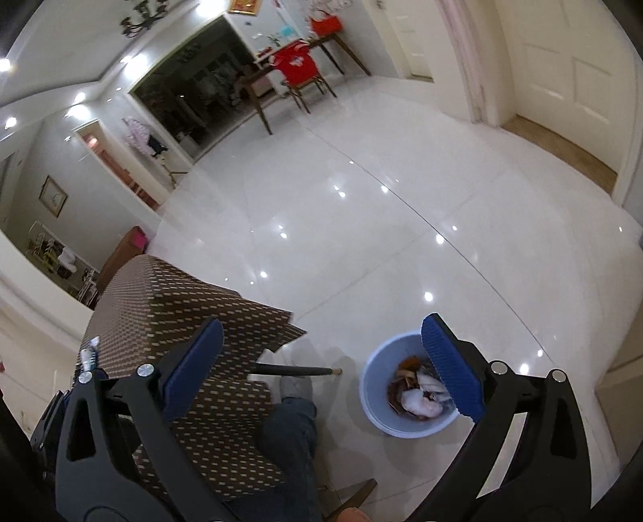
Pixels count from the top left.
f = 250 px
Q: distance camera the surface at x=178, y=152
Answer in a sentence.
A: In camera coordinates, the surface at x=178, y=152 has a depth of 3.70 metres.
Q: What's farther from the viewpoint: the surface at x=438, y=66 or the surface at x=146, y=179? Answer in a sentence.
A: Comparing the surface at x=146, y=179 and the surface at x=438, y=66, the more distant object is the surface at x=146, y=179.
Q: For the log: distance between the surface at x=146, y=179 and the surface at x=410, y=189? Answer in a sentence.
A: The segment joining the surface at x=146, y=179 and the surface at x=410, y=189 has a length of 4.14 metres.
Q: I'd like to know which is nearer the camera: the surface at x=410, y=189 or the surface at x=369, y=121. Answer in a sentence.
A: Comparing the surface at x=410, y=189 and the surface at x=369, y=121, the smaller distance from the camera belongs to the surface at x=410, y=189.
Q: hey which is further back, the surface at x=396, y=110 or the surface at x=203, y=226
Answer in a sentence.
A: Comparing the surface at x=396, y=110 with the surface at x=203, y=226, the object at greater depth is the surface at x=203, y=226.
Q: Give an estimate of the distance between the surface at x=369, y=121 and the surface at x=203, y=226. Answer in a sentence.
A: In the real scene, the surface at x=369, y=121 and the surface at x=203, y=226 are separated by 1.69 metres, point to point.
